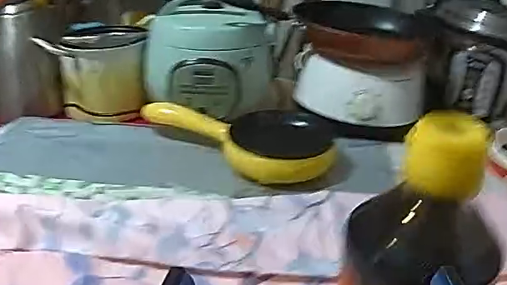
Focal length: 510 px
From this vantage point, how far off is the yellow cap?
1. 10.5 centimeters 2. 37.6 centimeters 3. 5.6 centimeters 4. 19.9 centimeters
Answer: 4. 19.9 centimeters
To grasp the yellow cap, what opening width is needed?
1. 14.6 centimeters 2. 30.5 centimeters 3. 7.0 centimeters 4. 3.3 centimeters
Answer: 4. 3.3 centimeters
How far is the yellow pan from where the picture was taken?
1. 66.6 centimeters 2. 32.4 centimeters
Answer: 1. 66.6 centimeters
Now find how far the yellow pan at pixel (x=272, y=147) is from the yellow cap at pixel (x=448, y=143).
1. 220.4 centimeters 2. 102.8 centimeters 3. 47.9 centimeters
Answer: 3. 47.9 centimeters
